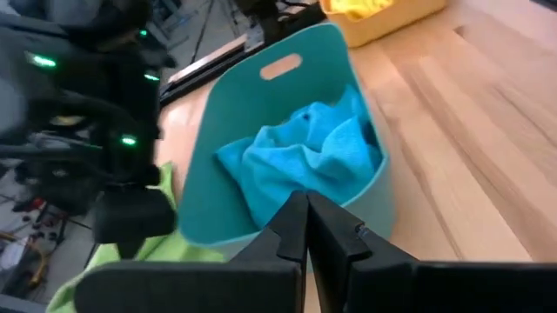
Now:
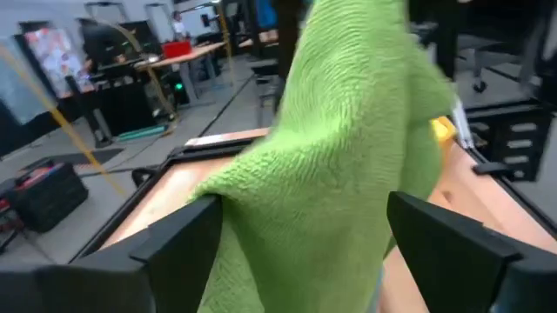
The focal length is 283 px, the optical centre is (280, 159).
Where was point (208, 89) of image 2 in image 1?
[175, 25]
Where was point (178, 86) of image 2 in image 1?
[143, 32]
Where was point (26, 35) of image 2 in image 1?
out of view
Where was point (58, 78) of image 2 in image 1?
hidden
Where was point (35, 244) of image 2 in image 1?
[83, 224]
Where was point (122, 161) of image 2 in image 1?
hidden
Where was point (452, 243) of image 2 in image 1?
on the gripper
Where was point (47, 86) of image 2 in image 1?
hidden
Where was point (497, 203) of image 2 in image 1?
[522, 17]
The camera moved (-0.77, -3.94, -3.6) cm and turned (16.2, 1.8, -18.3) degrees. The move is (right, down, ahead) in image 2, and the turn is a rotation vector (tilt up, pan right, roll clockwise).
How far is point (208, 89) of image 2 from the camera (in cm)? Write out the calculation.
Same point in image 1: (175, 25)
Lens distortion: small
Without the rotation = (175, 25) rotated by (-16.2, -1.8, 18.3) degrees = (207, 87)
Disparity in y = 87 − 89 = -2 px, too small to triangulate
Estimated depth ≈ 579.4 cm
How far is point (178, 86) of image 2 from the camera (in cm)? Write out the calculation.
Same point in image 1: (143, 32)
Lens distortion: small
Without the rotation = (143, 32) rotated by (-16.2, -1.8, 18.3) degrees = (177, 84)
Disparity in y = 84 − 86 = -2 px, too small to triangulate
Estimated depth ≈ 500.7 cm
